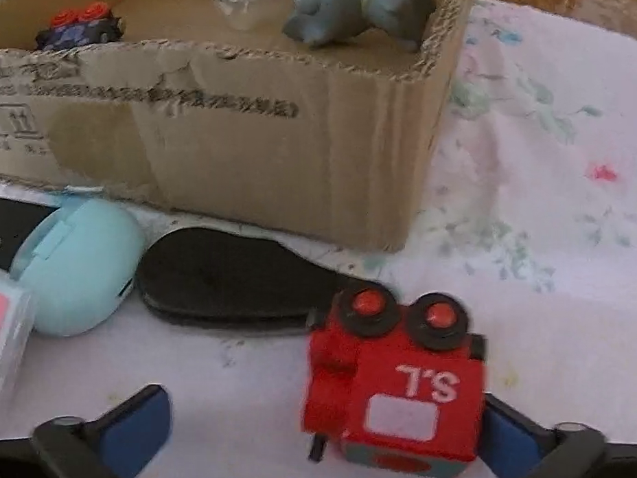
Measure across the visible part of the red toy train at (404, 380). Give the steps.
True size ≈ 4.8 cm
Edge pixels: (310, 366), (483, 392)
Size in pixels = √((483 - 310)² + (392 - 366)²) = 175 px
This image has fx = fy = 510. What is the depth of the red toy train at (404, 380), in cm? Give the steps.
Distance from the camera = focal length × true size / size in pixels = 510 × 4.8 / 175 = 14.0 cm
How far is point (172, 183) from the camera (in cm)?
18.6
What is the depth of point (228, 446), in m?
0.150
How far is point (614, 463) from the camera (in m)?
0.076
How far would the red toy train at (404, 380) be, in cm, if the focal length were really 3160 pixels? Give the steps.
Distance from the camera = focal length × true size / size in pixels = 3160 × 4.8 / 175 = 86.7 cm
